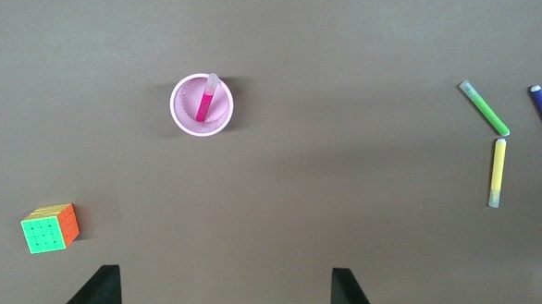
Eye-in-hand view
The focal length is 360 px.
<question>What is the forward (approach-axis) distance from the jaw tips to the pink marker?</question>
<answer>0.375 m</answer>
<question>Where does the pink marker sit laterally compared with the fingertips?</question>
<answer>left 0.041 m</answer>
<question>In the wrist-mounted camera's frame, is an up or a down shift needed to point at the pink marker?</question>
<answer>up</answer>
